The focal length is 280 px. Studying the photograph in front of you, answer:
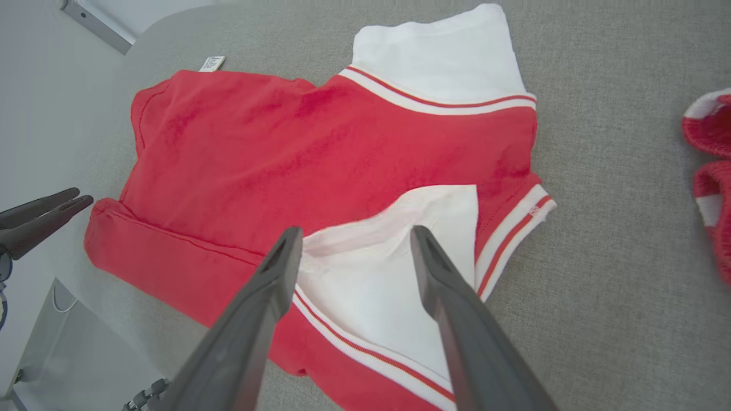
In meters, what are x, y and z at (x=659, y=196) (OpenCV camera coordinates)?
(0.167, -0.004, 0.151)

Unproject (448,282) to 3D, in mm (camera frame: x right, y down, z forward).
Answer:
(24, 22, 80)

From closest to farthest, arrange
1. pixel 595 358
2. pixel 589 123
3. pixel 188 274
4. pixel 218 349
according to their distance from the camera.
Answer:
pixel 218 349 < pixel 595 358 < pixel 589 123 < pixel 188 274

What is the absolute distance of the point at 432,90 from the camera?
218 millimetres

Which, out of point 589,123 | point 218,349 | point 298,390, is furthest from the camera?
point 298,390

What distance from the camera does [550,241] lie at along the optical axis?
0.163m

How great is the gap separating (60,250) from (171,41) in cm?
35.0

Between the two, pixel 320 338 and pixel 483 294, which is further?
pixel 320 338

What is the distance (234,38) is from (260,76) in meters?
0.120

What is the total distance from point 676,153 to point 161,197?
0.417 meters

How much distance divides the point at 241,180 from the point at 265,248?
7.1cm

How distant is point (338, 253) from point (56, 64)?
108.4 centimetres

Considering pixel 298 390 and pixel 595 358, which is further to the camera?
pixel 298 390

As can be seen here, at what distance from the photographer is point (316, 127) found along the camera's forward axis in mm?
244

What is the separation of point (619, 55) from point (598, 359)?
7.83 inches

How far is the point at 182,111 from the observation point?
295mm

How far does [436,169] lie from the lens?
0.633 ft

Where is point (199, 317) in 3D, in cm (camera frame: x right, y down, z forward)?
(-13.7, 9.4, 22.8)

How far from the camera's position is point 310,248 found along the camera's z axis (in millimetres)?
199

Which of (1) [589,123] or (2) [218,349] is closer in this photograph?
(2) [218,349]

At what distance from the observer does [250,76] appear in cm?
28.7

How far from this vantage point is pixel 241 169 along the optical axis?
0.259 metres

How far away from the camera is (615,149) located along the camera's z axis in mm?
166
